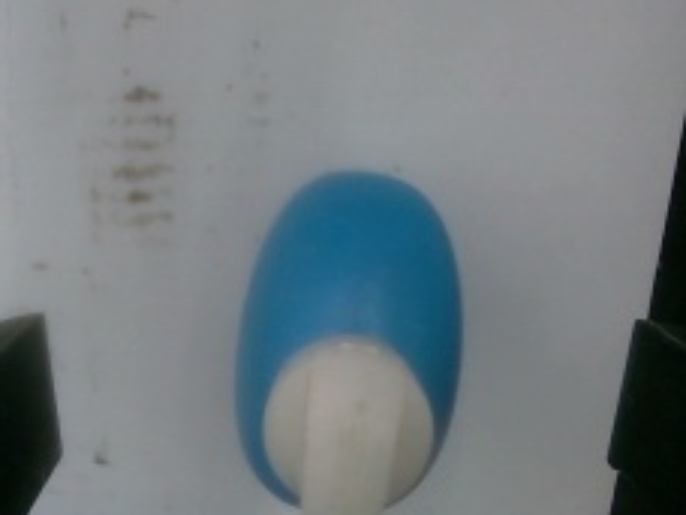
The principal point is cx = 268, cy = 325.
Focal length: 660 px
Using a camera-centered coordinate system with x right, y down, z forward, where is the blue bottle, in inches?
(0.6, 0.2, 5.0)
